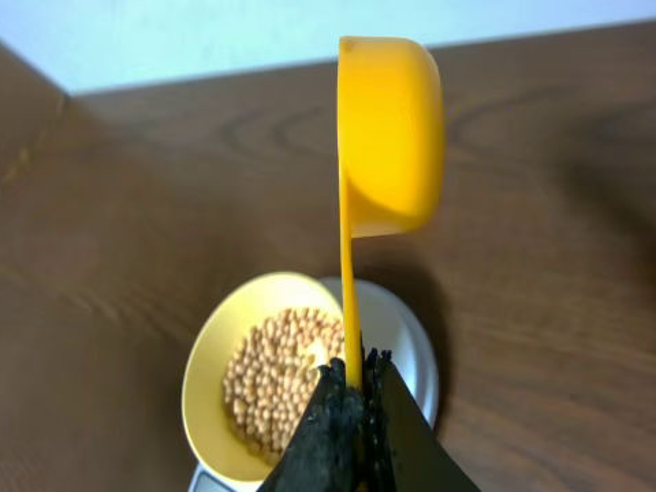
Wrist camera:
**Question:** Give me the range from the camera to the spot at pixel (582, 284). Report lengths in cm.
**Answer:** ~27.0 centimetres

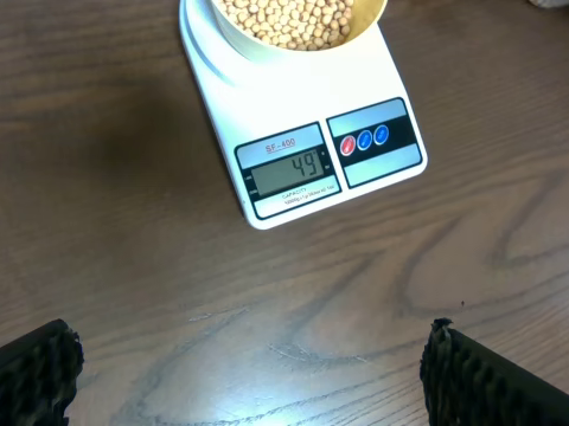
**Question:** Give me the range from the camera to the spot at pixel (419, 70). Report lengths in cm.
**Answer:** ~33.9 centimetres

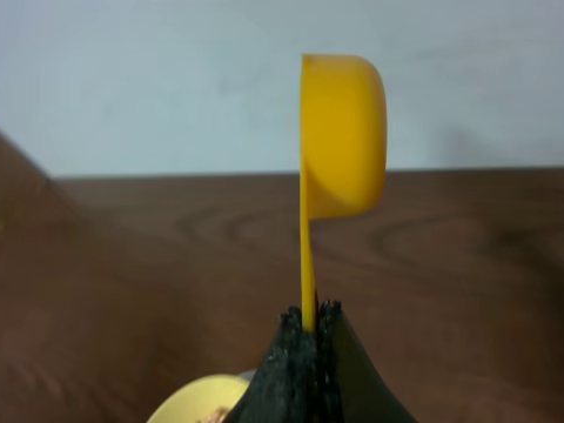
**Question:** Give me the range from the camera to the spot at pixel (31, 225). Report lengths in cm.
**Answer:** ~78.0 centimetres

